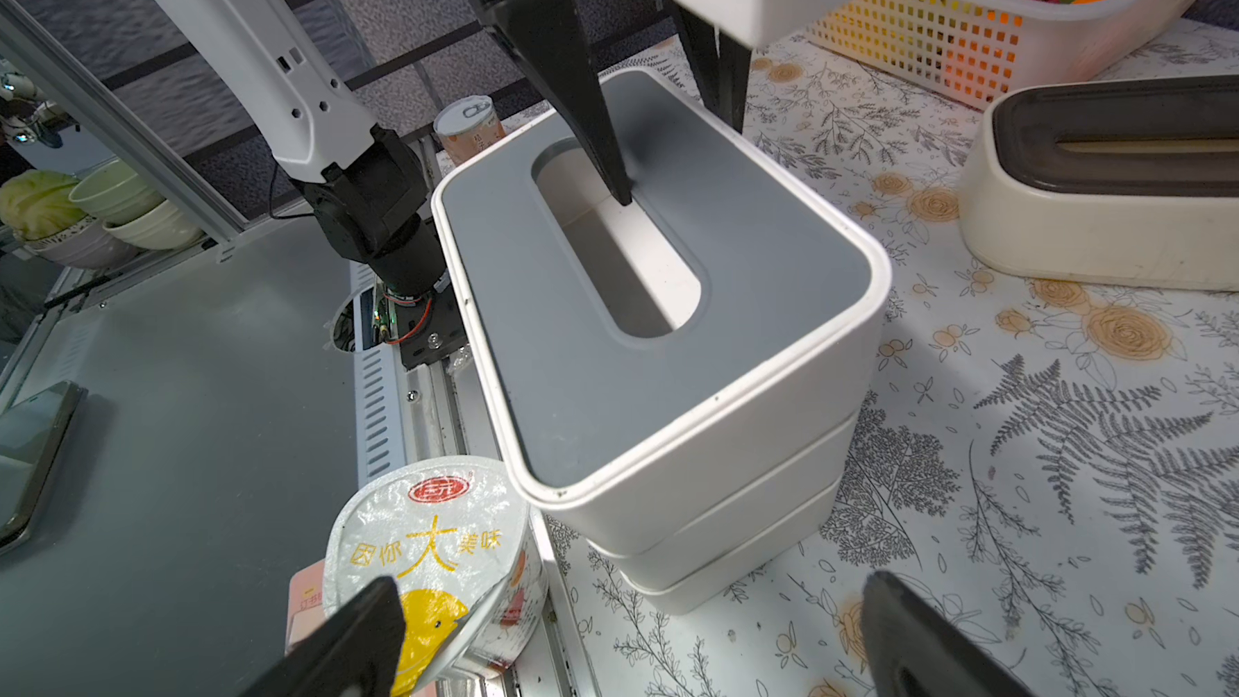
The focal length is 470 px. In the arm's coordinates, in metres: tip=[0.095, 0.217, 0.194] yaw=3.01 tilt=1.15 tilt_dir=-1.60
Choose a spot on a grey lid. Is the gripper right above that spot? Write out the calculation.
Grey lid: at (595, 384)
Where the gripper would land: (713, 685)
Gap right in the image: about -0.012 m
Gap up in the image: about 0.054 m
Image right, in the arm's axes = (cos(yaw), sin(yaw)) = (cos(3.01), sin(3.01)) = (-0.991, 0.131)
Image up, in the arm's axes = (-sin(yaw), cos(yaw)) = (-0.131, -0.991)
Move = gap right * image right + gap up * image up = -0.012 * (-0.991, 0.131) + 0.054 * (-0.131, -0.991) = (0.005, -0.055) m
Goal = tip + move = (0.095, 0.217) + (0.005, -0.055) = (0.100, 0.162) m
Distance to move = sqrt(0.005^2 + (-0.055)^2) = 0.055 m
Lined up (within 0.02 m)? 0.055 >= 0.02, so no
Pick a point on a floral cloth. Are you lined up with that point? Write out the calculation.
Floral cloth: at (1067, 480)
Where the gripper would land: (713, 685)
Gap right in the image: about 0.199 m
Gap up in the image: about 0.083 m
Image right, in the arm's axes = (cos(yaw), sin(yaw)) = (cos(3.01), sin(3.01)) = (-0.991, 0.131)
Image up, in the arm's axes = (-sin(yaw), cos(yaw)) = (-0.131, -0.991)
Move = gap right * image right + gap up * image up = 0.199 * (-0.991, 0.131) + 0.083 * (-0.131, -0.991) = (-0.208, -0.056) m
Goal = tip + move = (0.095, 0.217) + (-0.208, -0.056) = (-0.113, 0.161) m
Distance to move = sqrt((-0.208)^2 + (-0.056)^2) = 0.215 m
Lined up (within 0.02 m)? 0.215 >= 0.02, so no
